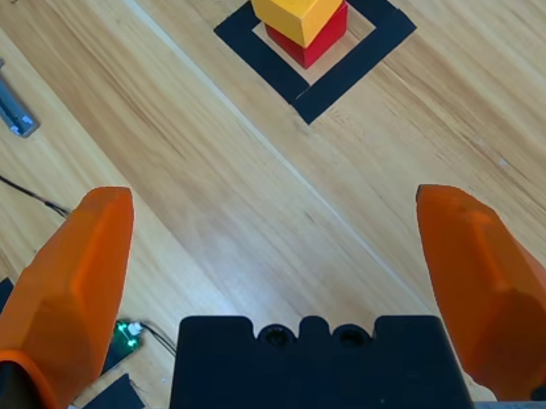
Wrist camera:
point-to-point distance point (x=461, y=120)–the black tape rectangular block at (x=361, y=61):
7.8 centimetres
the red cube at (x=316, y=45) camera range:
33.7 centimetres
the black tape rectangular block at (x=361, y=61) depth from viewpoint:
35.6 centimetres
measured depth of point (x=419, y=71):
35.0 centimetres
point (x=309, y=191) minus point (x=92, y=359) depth:
23.5 centimetres
point (x=155, y=65) depth (from camera):
37.2 centimetres
